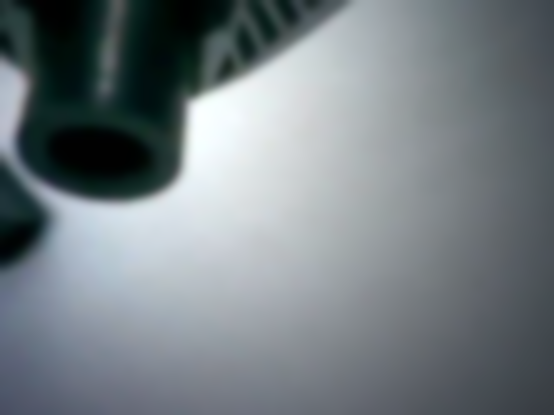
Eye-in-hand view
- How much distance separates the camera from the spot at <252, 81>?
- 199mm
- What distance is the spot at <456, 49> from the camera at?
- 216mm
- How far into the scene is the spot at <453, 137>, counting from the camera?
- 226mm
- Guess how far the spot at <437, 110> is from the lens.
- 221mm
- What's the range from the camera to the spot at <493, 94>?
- 225mm
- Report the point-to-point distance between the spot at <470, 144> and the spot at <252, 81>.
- 131mm
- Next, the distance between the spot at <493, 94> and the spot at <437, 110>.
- 36mm
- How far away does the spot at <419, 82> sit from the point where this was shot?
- 216mm
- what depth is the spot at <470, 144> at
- 229mm
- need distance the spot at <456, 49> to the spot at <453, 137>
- 48mm
